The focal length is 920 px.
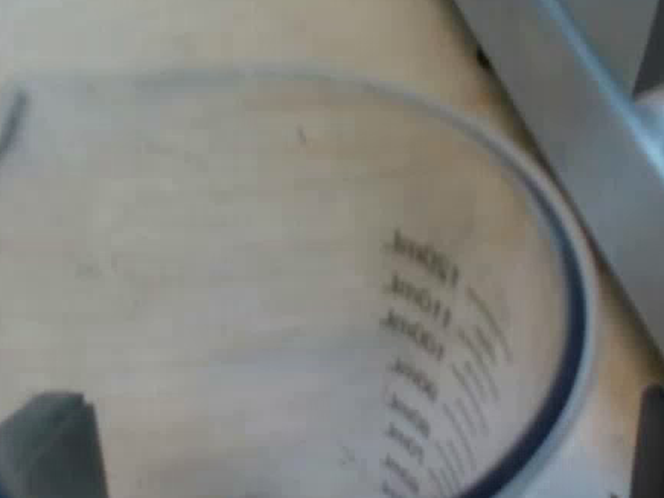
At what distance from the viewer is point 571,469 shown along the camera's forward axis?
18.5 centimetres

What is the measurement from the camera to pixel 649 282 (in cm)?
18.4

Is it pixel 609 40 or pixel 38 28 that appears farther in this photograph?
pixel 38 28

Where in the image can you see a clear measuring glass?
(241, 320)

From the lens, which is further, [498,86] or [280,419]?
[498,86]

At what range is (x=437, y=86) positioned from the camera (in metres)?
0.270

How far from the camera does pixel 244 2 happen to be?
29.8 cm

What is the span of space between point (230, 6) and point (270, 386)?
0.148 m

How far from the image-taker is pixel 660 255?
17.9 centimetres

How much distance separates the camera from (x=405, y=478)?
0.595 feet

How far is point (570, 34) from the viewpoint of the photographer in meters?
0.205

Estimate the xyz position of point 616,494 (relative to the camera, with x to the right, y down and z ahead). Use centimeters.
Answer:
(5.6, 4.8, 18.2)

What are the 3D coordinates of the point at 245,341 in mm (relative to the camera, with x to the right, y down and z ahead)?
(-19, 20, 199)

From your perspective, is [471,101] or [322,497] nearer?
[322,497]

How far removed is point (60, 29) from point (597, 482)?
0.203 metres

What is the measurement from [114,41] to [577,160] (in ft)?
0.483

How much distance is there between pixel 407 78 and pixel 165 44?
0.074m

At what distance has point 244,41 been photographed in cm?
28.3
